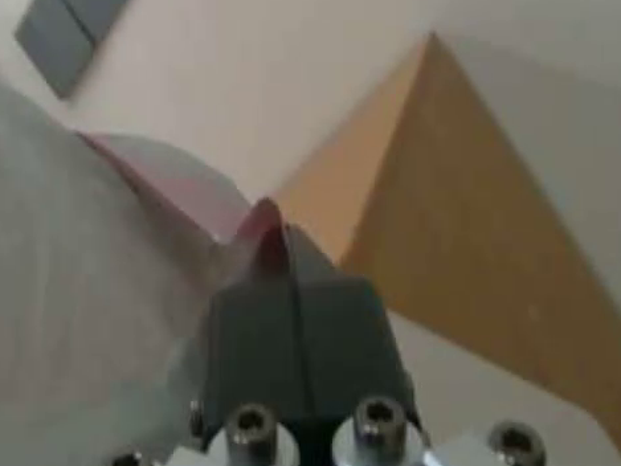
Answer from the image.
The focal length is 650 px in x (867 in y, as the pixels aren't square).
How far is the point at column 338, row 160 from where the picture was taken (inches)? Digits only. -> 22.5
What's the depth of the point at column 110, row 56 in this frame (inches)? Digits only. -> 29.5
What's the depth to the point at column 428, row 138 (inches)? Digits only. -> 20.1
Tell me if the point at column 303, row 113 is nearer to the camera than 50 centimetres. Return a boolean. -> False
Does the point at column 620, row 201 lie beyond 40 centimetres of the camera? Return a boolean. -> True
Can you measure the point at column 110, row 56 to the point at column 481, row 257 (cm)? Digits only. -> 47.6
